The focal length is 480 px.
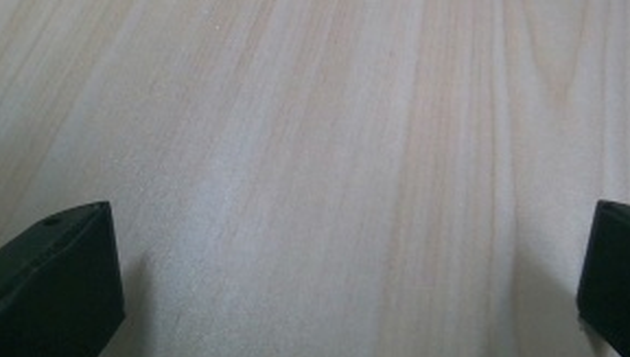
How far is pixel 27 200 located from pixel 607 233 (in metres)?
0.12

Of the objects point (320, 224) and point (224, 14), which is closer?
point (320, 224)

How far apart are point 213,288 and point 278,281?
0.044 feet

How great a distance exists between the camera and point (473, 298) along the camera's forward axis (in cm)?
9.7

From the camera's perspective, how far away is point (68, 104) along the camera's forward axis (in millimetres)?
117

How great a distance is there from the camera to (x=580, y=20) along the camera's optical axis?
0.14 meters

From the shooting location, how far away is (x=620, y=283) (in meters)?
0.07

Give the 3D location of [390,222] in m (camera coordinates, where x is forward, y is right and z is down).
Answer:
(0.105, 0.016, 0.010)

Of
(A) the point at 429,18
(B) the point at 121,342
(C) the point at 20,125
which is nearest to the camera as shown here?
(B) the point at 121,342

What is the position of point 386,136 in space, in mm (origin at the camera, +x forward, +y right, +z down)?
(116, 17, -10)

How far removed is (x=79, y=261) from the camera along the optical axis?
0.07m

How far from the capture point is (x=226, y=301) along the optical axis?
0.10 m

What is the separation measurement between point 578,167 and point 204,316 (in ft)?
0.30

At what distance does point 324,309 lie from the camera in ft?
0.31

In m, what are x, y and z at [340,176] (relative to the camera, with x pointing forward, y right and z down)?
(0.110, 0.006, 0.000)

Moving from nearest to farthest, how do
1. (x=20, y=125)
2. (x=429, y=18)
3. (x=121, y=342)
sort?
(x=121, y=342) → (x=20, y=125) → (x=429, y=18)

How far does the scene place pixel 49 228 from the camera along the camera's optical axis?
7.0 cm

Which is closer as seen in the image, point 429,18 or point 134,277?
point 134,277

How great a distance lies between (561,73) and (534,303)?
0.209 feet

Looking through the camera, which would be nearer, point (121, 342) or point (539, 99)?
point (121, 342)

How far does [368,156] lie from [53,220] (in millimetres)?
68

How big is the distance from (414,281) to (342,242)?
1.7 centimetres

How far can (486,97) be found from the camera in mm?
122
